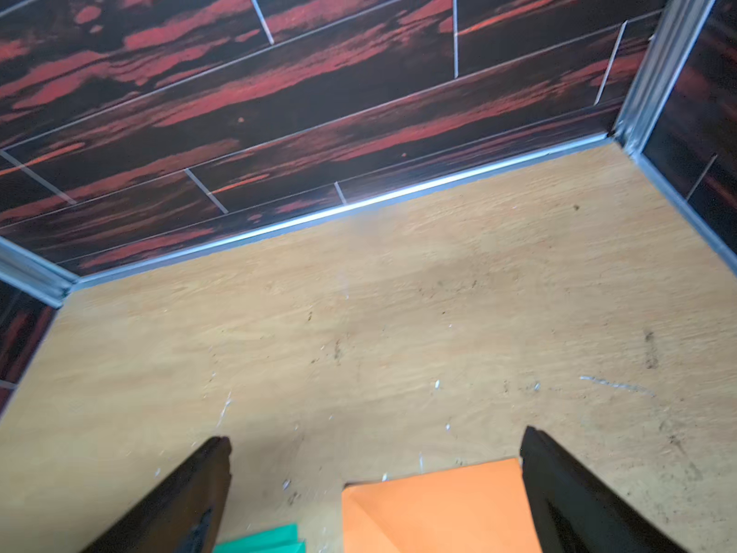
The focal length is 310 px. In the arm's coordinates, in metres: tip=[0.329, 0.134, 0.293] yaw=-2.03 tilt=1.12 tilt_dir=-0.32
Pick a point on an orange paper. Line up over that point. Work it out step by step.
Orange paper: at (437, 507)
Where the gripper would land: (442, 501)
Offset right in the image ≈ -0.006 m
Offset up in the image ≈ -0.004 m
Image right, in the arm's axes = (cos(yaw), sin(yaw)) = (cos(-2.03), sin(-2.03)) = (-0.443, -0.896)
Image up, in the arm's axes = (-sin(yaw), cos(yaw)) = (0.896, -0.443)
Move = offset right × image right + offset up × image up = -0.006 × (-0.443, -0.896) + (-0.004) × (0.896, -0.443) = (-0.001, 0.007) m
Goal = tip + move = (0.329, 0.134) + (-0.001, 0.007) = (0.328, 0.141) m
Distance to move = √((-0.001)² + 0.007²) = 0.007 m
Lined up before the move (within 0.02 m)? 0.007 < 0.02, so yes
